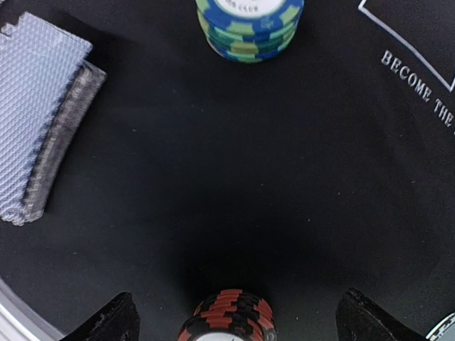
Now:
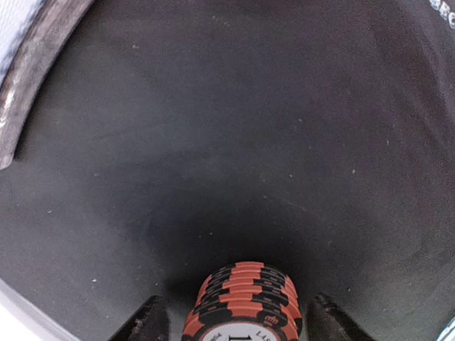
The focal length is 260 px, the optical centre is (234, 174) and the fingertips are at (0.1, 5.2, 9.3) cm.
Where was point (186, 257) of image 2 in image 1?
[182, 286]
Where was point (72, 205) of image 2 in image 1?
[92, 248]
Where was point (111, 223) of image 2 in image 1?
[124, 261]
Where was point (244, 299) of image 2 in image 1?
[219, 315]
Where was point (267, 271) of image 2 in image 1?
[244, 296]
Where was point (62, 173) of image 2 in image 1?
[84, 224]
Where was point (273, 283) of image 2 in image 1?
[247, 303]
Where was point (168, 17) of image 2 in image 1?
[158, 105]
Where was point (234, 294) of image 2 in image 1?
[213, 311]
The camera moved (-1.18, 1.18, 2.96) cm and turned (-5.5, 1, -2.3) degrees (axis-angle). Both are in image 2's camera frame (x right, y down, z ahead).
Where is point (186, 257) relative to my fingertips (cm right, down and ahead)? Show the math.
Same point in image 1: (182, 286)
Lens distortion: too large to triangulate
Depth ≈ 9.4 cm
Right of the camera = (x - centre x) * depth / focal length = (186 - 234) * 9.4 / 260 = -1.7 cm
Down from the camera = (y - centre y) * depth / focal length = (257 - 174) * 9.4 / 260 = 3.0 cm
Offset = (right, down, depth) - fingertips = (-1.7, 3.0, 9.4) - (0.1, 5.2, 9.3) = (-1.8, -2.2, 0.1) cm
Between the fingers? no
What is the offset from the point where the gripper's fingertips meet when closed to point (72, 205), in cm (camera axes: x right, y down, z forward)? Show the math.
Same point in image 1: (92, 248)
Lens distortion: too large to triangulate
Depth ≈ 9.0 cm
Right of the camera ≈ -6.5 cm
Down from the camera ≈ 1.2 cm
Offset = (right, down, depth) - fingertips = (-6.5, 1.2, 9.0) - (0.1, 5.2, 9.3) = (-6.6, -4.0, -0.3) cm
Between the fingers? no
